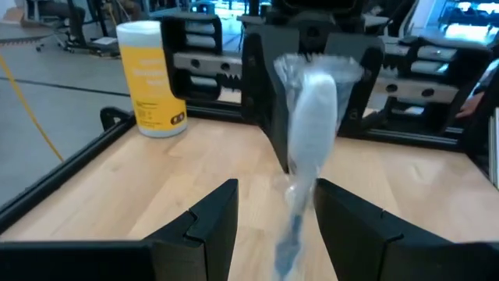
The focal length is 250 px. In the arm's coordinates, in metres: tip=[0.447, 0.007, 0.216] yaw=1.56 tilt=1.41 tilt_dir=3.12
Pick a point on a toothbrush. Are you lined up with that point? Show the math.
Toothbrush: pixel (306, 133)
Going straight down, the gripper lands at: (274, 187)
Error right in the picture ≈ 0.009 m
Error up in the picture ≈ -0.005 m, ignoring height (the point only appears above the landing spot because of the viewpoint)
Picture right, in the arm's axes = (cos(yaw), sin(yaw)) = (cos(1.56), sin(1.56)) = (0.011, 1.000)
Picture up, in the arm's axes = (-sin(yaw), cos(yaw)) = (-1.000, 0.011)
Move = error right × picture right + error up × picture up = 0.009 × (0.011, 1.000) + (-0.005) × (-1.000, 0.011) = (0.005, 0.009) m
Target = tip + move = (0.447, 0.007) + (0.005, 0.009) = (0.452, 0.016) m
Length of the move = √(0.005² + 0.009²) = 0.010 m
Lined up (within 0.02 m)? 0.010 < 0.02, so yes
